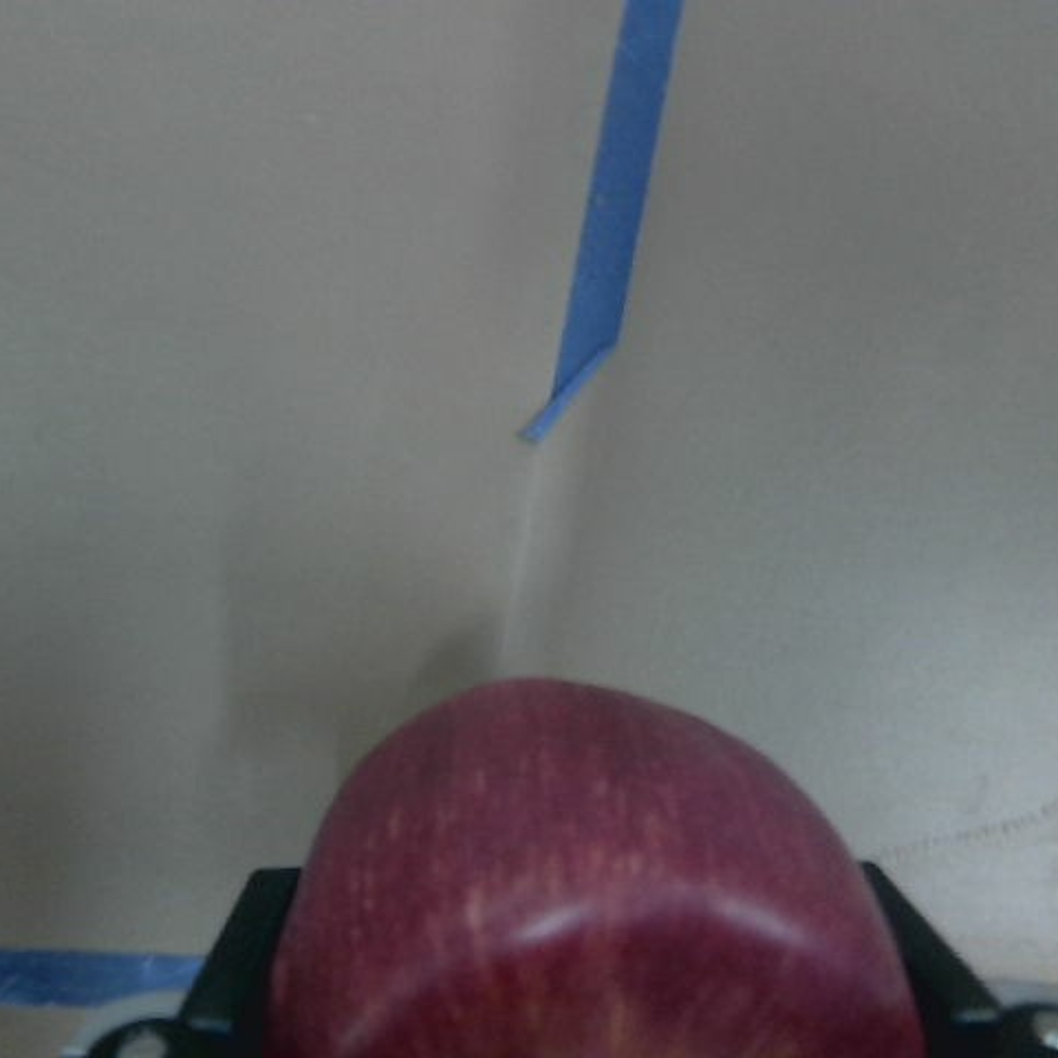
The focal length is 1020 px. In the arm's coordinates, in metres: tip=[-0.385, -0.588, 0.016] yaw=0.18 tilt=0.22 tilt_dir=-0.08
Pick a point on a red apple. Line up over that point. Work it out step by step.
Red apple: pixel (558, 869)
Where the gripper would land: (535, 856)
Error right in the image: about -0.010 m (as if seen from straight overhead; perspective puts the point's pixel right of the landing spot)
Error up in the image: about 0.023 m
Image right, in the arm's axes = (cos(yaw), sin(yaw)) = (cos(0.18), sin(0.18)) = (0.984, 0.179)
Image up, in the arm's axes = (-sin(yaw), cos(yaw)) = (-0.179, 0.984)
Move = error right * image right + error up * image up = -0.010 * (0.984, 0.179) + 0.023 * (-0.179, 0.984) = (-0.014, 0.021) m
Goal = tip + move = (-0.385, -0.588) + (-0.014, 0.021) = (-0.399, -0.567) m
Distance to move = sqrt((-0.014)^2 + 0.021^2) = 0.025 m
Already lined up (within 0.02 m)? 0.025 >= 0.02, so no
